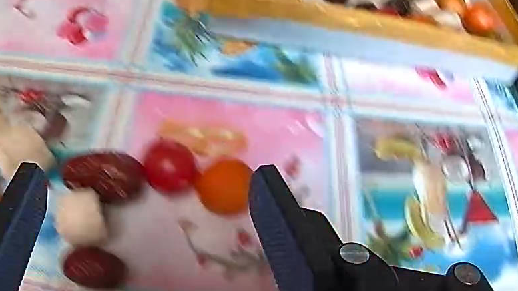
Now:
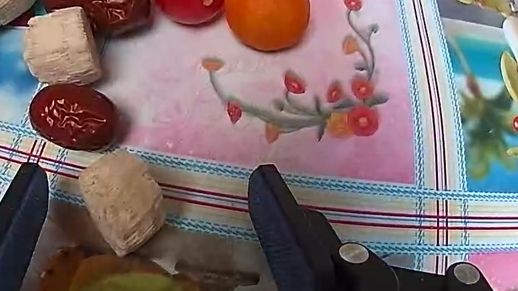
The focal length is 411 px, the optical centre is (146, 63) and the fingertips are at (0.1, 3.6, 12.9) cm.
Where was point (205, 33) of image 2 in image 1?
[180, 200]
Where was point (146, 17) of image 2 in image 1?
[138, 190]
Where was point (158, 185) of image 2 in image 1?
out of view
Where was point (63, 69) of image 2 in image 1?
[85, 238]
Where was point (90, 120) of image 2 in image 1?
[105, 270]
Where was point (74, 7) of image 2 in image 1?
[91, 193]
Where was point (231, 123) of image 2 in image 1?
[200, 268]
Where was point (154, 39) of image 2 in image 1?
[144, 205]
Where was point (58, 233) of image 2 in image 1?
out of view
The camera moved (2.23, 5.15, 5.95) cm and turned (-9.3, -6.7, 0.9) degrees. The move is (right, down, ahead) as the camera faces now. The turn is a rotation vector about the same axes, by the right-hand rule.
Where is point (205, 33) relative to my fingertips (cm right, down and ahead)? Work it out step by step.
Same point in image 1: (180, 200)
Lens distortion: too large to triangulate
Depth by eye: about 16.3 cm
Right of the camera = (x - centre x) * depth / focal length = (205 - 146) * 16.3 / 411 = 2.3 cm
Down from the camera = (y - centre y) * depth / focal length = (33 - 63) * 16.3 / 411 = -1.2 cm
From the fingertips = (right, down, depth) - fingertips = (2.3, -1.2, 16.3) - (0.1, 3.6, 12.9) = (2.2, -4.8, 3.4) cm
Would the fingertips close on that exact spot? no
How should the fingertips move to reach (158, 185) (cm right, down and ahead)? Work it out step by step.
Same point in image 1: out of view, so can't triangulate
Depth by eye: about 10.7 cm
Right of the camera = (x - centre x) * depth / focal length = (158 - 146) * 10.7 / 411 = 0.3 cm
Down from the camera = (y - centre y) * depth / focal length = (185 - 63) * 10.7 / 411 = 3.2 cm
From the fingertips = (right, down, depth) - fingertips = (0.3, 3.2, 10.7) - (0.1, 3.6, 12.9) = (0.2, -0.4, -2.2) cm
Would the fingertips close on that exact spot? yes
